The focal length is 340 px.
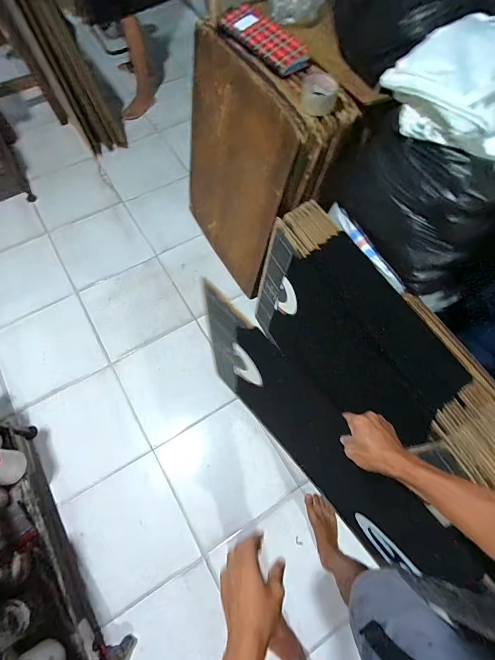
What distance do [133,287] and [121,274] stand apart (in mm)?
97

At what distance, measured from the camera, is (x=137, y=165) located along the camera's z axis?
205.2cm

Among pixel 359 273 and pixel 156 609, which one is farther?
pixel 156 609

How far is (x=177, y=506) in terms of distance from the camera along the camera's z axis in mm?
1252

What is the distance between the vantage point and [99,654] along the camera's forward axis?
1052 mm

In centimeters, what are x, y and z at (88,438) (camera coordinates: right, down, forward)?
(-62.1, 42.3, 133.3)

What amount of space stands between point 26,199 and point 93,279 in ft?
1.913

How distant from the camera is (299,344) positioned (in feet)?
3.876

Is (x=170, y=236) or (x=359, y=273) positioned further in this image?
(x=170, y=236)

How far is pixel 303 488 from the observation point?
1.266 meters

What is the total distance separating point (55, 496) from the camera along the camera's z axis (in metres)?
1.259

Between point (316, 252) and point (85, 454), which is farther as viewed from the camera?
point (85, 454)

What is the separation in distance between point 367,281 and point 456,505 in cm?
63.3

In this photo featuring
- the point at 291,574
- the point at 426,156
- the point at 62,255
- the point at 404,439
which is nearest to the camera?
the point at 426,156

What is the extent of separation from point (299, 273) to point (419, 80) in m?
0.511

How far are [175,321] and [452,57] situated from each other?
1241 millimetres

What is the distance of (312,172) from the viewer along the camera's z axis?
101.2 centimetres

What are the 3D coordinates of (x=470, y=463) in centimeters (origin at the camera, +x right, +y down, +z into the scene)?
(48.3, 28.9, 73.8)

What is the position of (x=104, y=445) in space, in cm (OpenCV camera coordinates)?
(-55.7, 45.1, 132.6)

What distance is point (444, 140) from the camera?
0.723m

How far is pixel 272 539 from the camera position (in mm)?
1204

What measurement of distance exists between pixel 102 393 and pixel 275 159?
1.077m

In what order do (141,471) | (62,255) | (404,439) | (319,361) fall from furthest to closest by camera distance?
(62,255)
(141,471)
(319,361)
(404,439)
